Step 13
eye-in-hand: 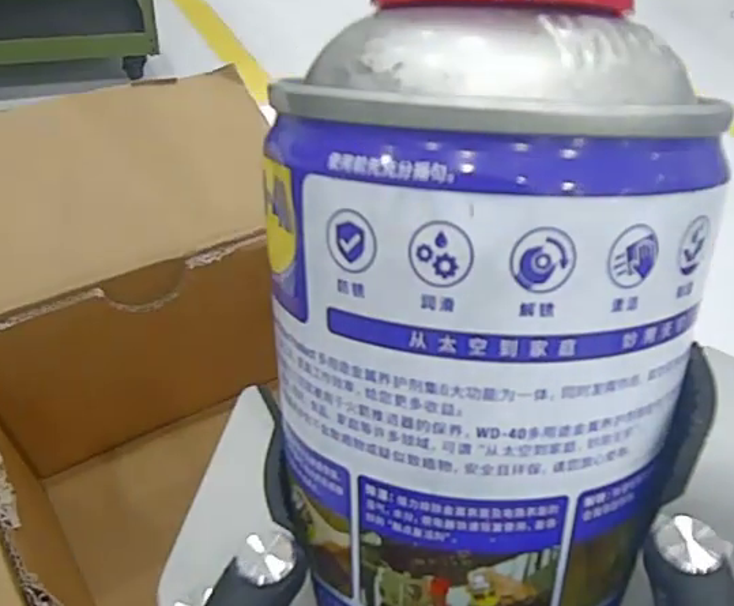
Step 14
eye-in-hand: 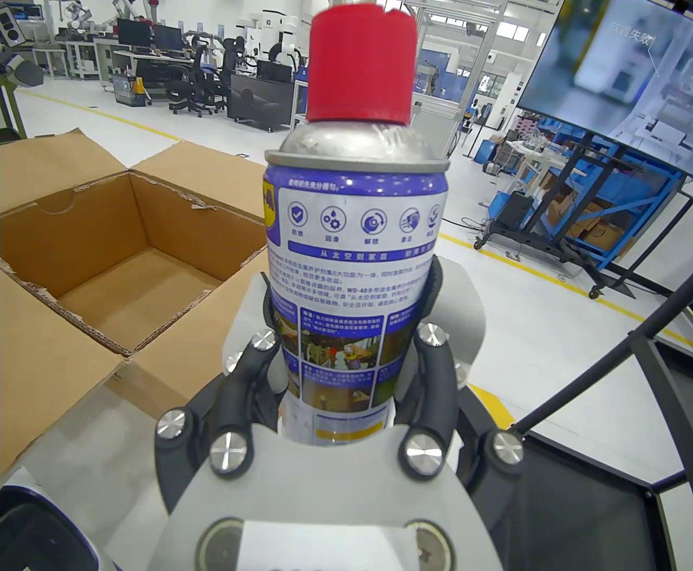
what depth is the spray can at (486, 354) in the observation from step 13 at 0.074 meters
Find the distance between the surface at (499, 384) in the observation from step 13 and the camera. 0.074 meters
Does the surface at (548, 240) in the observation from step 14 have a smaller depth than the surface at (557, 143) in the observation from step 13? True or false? false
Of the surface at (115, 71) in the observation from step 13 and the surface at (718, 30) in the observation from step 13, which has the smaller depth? the surface at (115, 71) in the observation from step 13
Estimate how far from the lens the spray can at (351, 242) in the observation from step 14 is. 0.072 meters
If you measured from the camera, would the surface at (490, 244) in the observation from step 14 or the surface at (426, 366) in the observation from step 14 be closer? the surface at (426, 366) in the observation from step 14
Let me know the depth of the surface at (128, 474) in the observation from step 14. 0.256 meters
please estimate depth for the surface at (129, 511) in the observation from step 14 0.233 meters
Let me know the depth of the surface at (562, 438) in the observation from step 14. 1.024 meters
